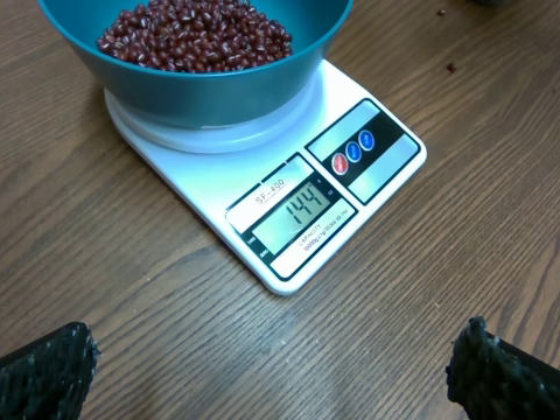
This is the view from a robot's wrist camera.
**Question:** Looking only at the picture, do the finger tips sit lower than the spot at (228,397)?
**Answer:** no

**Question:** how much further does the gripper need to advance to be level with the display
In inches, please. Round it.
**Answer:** 6 in

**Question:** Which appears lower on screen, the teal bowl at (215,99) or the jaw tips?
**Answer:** the jaw tips

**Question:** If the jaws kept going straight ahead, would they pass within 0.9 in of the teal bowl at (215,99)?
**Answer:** no

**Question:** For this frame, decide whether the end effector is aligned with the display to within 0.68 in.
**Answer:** no

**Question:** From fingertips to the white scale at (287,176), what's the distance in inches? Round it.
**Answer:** 6 in

